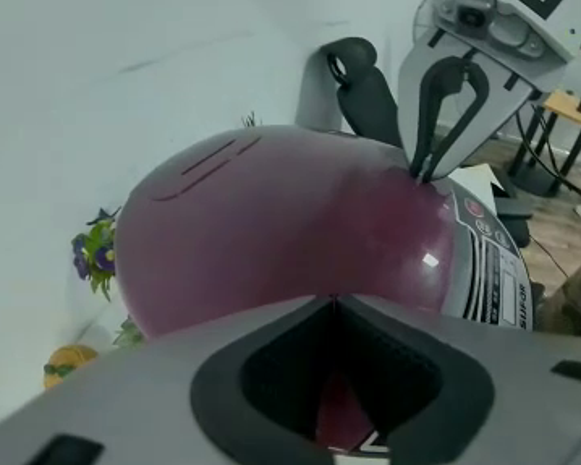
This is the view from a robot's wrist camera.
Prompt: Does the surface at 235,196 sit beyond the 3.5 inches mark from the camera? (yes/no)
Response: yes

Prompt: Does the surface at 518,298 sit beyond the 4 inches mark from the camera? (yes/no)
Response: yes

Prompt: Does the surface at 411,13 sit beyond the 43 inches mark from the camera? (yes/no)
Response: yes

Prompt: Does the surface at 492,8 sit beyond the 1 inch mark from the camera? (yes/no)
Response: yes

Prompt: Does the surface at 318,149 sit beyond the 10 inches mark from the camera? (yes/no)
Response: no

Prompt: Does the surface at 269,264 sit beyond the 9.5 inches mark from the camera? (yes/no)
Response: no

